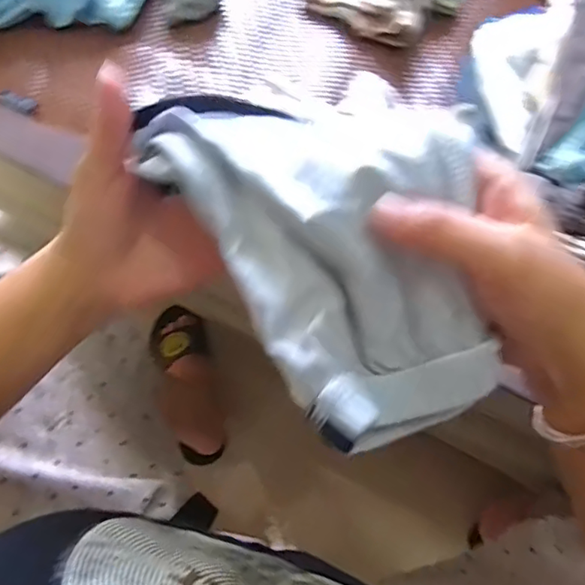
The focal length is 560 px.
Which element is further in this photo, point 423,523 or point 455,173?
point 423,523

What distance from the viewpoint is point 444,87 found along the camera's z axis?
55.2cm

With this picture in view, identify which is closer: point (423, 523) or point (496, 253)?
point (496, 253)

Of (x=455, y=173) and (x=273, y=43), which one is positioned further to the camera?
(x=273, y=43)

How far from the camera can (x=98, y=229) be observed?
0.29 m

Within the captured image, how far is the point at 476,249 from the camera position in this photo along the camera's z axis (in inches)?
9.09

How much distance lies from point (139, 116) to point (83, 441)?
312 mm

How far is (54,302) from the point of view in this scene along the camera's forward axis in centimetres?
30.8

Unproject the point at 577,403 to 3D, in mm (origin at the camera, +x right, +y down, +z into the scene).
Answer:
(127, 49, 267)

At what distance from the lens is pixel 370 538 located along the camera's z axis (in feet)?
4.98

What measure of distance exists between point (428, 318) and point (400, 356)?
0.88 inches

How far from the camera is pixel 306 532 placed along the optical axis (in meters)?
1.52

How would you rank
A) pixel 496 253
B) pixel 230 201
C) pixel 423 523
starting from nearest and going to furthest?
pixel 496 253, pixel 230 201, pixel 423 523

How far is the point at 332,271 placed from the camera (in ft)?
0.84

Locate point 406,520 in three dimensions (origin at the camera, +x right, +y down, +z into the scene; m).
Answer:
(0.286, 0.578, 1.505)

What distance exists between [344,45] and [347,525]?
1.29 meters

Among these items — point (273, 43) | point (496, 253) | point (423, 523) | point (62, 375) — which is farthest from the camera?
point (423, 523)

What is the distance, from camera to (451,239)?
234 millimetres

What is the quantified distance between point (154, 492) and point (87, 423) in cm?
8.2

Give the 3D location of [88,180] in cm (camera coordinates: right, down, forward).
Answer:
(-10.6, -5.9, 28.3)

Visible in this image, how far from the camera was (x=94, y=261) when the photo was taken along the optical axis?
0.30m

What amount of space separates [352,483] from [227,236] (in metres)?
1.39

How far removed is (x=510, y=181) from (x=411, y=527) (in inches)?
55.96
